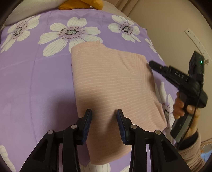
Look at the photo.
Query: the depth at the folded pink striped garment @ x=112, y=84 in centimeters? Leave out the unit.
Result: 14.1
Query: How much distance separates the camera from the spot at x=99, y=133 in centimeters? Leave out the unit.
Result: 10.7
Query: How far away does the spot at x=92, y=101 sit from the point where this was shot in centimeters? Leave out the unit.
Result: 12.2
